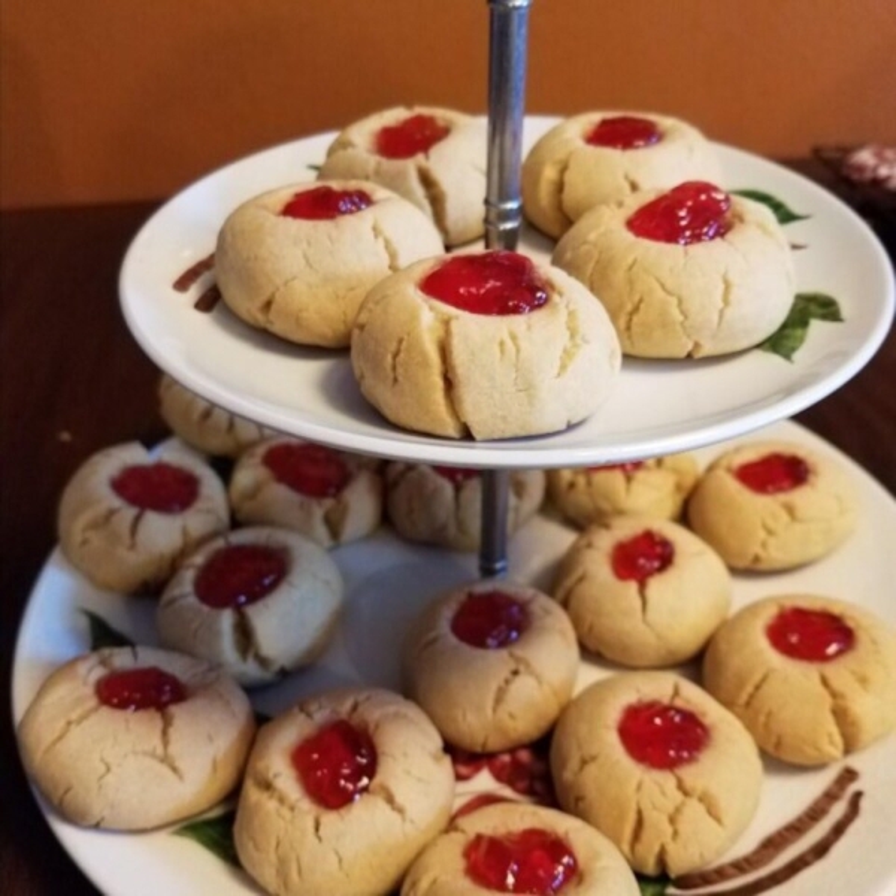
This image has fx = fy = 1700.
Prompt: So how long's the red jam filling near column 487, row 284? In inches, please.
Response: 0.9

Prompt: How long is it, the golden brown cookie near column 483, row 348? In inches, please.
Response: 2.0

